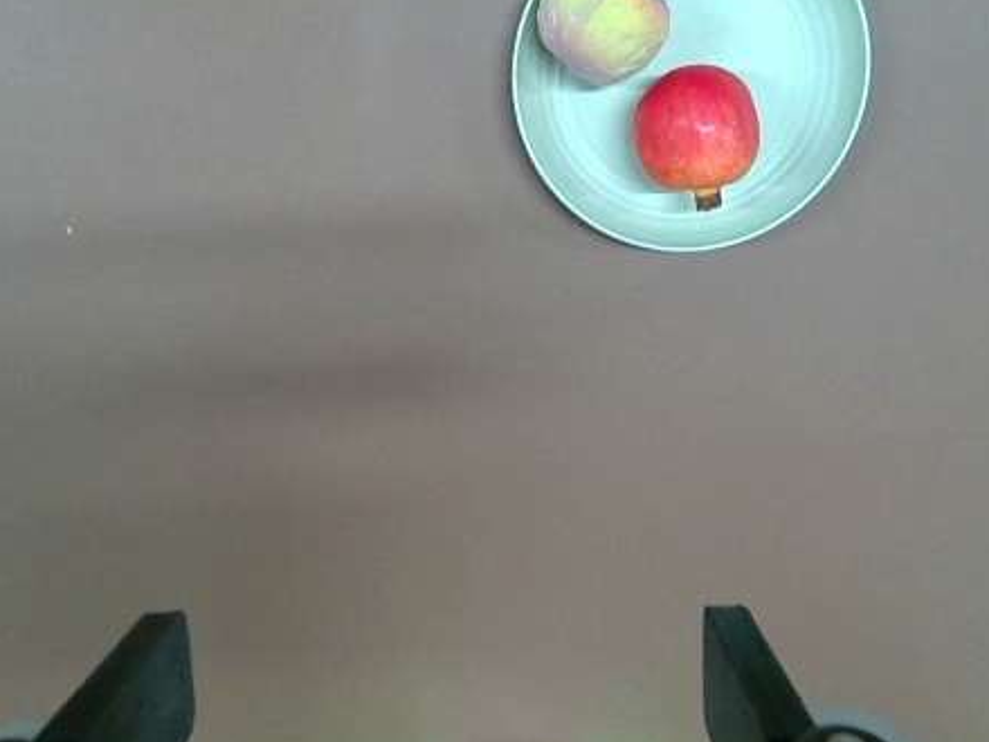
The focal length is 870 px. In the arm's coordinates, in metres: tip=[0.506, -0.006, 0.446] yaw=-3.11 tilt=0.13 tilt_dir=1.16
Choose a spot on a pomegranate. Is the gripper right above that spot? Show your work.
Pomegranate: pixel (695, 122)
Going straight down, the gripper lands at: (518, 242)
Error right in the picture ≈ 0.107 m
Error up in the picture ≈ 0.082 m
Picture right, in the arm's axes = (cos(yaw), sin(yaw)) = (cos(-3.11), sin(-3.11)) = (-1.000, -0.032)
Picture up, in the arm's axes = (-sin(yaw), cos(yaw)) = (0.032, -1.000)
Move = error right × picture right + error up × picture up = 0.107 × (-1.000, -0.032) + 0.082 × (0.032, -1.000) = (-0.104, -0.085) m
New position = tip + move = (0.506, -0.006) + (-0.104, -0.085) = (0.402, -0.091) m
Distance to move = √((-0.104)² + (-0.085)²) = 0.134 m
Lined up (within 0.02 m)? 0.134 ≥ 0.02, so no
